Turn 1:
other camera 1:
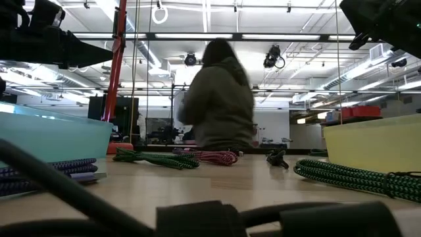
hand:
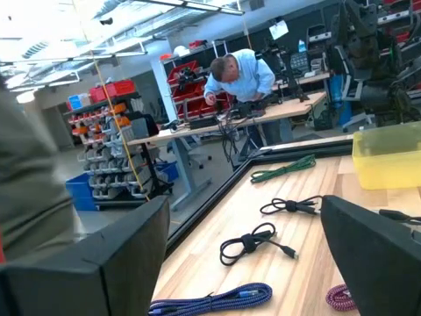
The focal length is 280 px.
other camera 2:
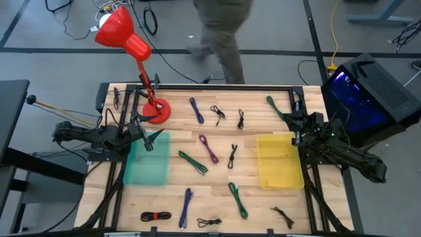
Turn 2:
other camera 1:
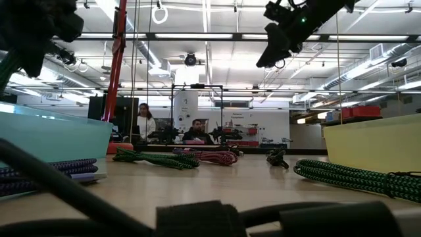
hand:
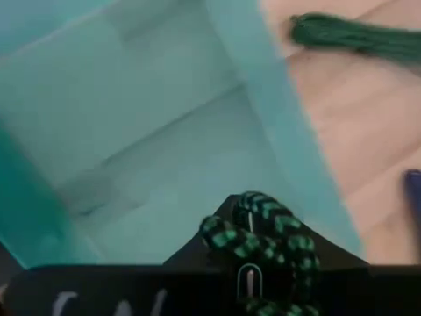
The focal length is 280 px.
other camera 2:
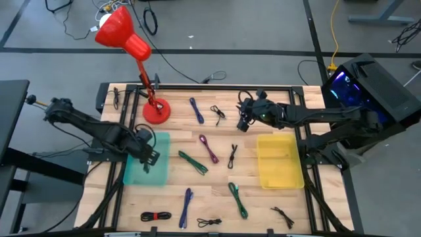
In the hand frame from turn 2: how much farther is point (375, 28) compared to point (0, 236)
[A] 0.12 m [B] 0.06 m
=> [B] 0.06 m
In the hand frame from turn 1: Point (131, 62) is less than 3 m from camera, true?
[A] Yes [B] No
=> [B] No
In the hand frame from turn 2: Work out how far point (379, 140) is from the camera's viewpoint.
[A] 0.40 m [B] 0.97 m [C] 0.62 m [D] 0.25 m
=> [D] 0.25 m
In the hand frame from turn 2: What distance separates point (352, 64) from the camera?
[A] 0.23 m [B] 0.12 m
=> [A] 0.23 m
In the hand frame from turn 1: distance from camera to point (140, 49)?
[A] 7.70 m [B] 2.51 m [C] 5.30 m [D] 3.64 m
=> [C] 5.30 m
